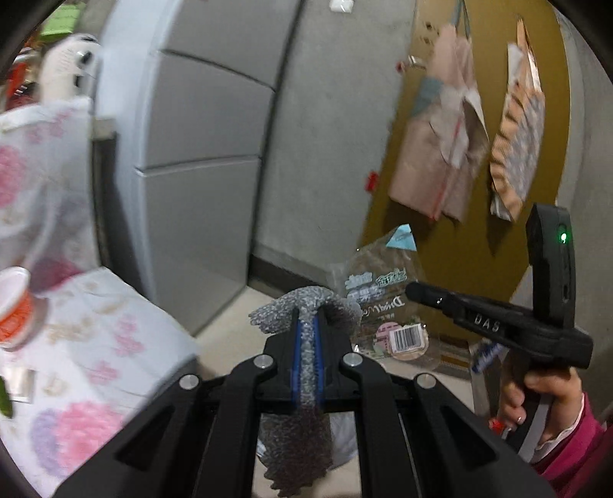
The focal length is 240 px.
Operator: Could you estimate how far the yellow door near x=460, y=238 is from the camera in mm? Tell me briefly.
Robot: 711mm from the camera.
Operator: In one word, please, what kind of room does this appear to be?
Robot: Kitchen
Operator: Give me the depth of the table near x=115, y=345. Use mm. Answer in a sentence.
Robot: I'd say 204mm.
Operator: hey which is further back, the spot at pixel x=351, y=236 or the spot at pixel x=177, y=177
Tell me briefly.
Robot: Looks like the spot at pixel x=351, y=236.
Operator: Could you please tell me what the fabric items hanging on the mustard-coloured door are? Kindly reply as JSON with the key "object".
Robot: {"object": "aprons"}
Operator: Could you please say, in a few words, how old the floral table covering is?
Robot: Sorry, the photo can't show that.
